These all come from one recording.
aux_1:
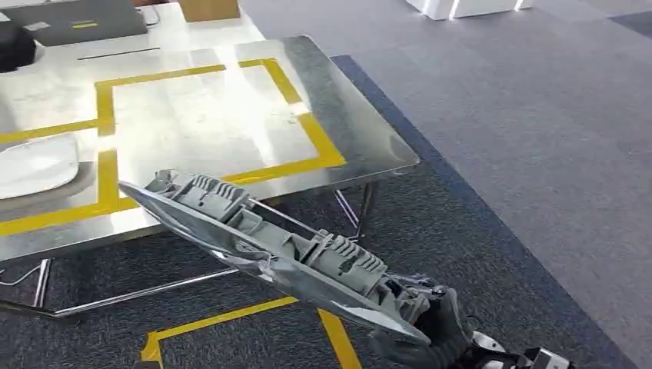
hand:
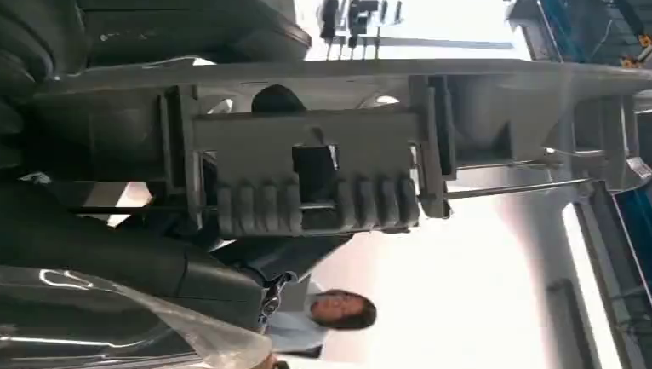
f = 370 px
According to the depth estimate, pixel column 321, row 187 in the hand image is 8.6 centimetres from the camera.
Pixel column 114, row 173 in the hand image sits 8.6 centimetres from the camera.
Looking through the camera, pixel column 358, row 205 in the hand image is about 8.3 centimetres away.
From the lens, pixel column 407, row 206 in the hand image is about 8.4 centimetres away.
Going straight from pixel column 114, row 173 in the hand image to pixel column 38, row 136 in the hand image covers 1.7 centimetres.
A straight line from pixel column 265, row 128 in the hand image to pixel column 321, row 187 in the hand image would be 1.9 centimetres long.
